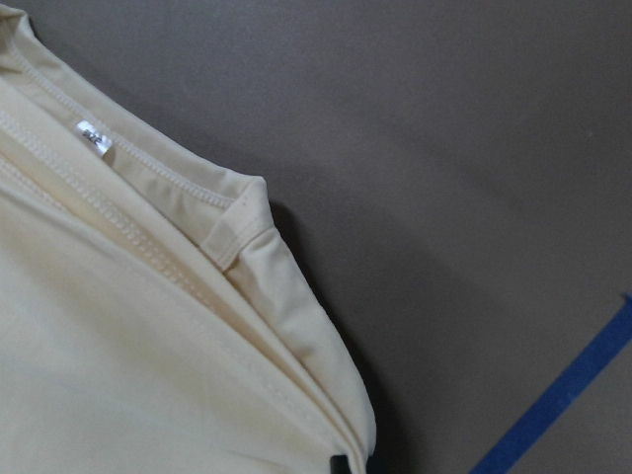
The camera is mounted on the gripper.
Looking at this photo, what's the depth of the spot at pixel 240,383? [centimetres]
The spot at pixel 240,383 sits 17.7 centimeters from the camera.
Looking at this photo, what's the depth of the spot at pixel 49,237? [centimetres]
The spot at pixel 49,237 sits 20.1 centimeters from the camera.
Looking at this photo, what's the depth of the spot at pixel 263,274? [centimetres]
The spot at pixel 263,274 sits 18.6 centimeters from the camera.
